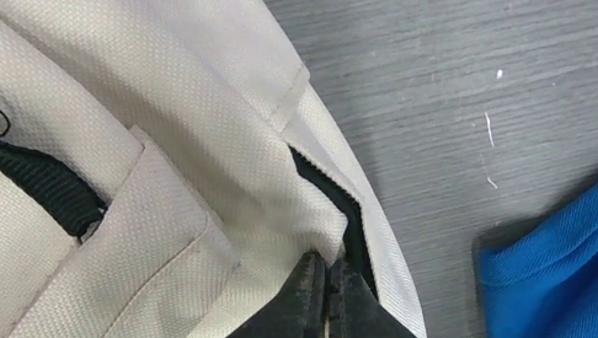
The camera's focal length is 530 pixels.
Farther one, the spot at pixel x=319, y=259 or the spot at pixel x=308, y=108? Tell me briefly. I think the spot at pixel x=308, y=108.
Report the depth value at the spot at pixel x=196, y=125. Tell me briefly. It's 5.7 inches away.
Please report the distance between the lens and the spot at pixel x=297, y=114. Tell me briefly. I'd estimate 6.6 inches.
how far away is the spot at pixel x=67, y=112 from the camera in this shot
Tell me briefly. It's roughly 5.3 inches from the lens.
